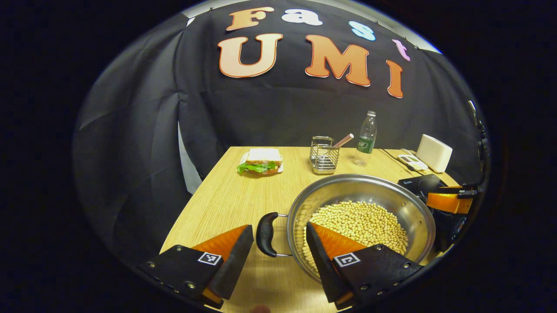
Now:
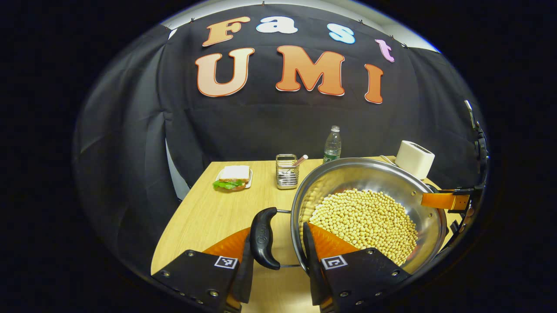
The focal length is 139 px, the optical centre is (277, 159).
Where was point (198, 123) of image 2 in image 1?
[216, 105]
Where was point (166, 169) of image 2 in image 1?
[176, 154]
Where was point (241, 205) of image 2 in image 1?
[276, 192]
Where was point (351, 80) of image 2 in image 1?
[375, 73]
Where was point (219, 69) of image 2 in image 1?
[244, 51]
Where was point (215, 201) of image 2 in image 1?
[242, 187]
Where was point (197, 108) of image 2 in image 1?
[216, 90]
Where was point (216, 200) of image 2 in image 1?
[243, 186]
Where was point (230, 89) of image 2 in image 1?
[257, 70]
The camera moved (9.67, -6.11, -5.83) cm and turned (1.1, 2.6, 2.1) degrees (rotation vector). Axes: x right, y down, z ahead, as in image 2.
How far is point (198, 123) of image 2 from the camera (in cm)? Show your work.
In image 1: (216, 105)
Lens distortion: too large to triangulate
Depth ≈ 68.4 cm
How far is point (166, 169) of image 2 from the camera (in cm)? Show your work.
In image 1: (176, 154)
Lens distortion: too large to triangulate
Depth ≈ 59.8 cm
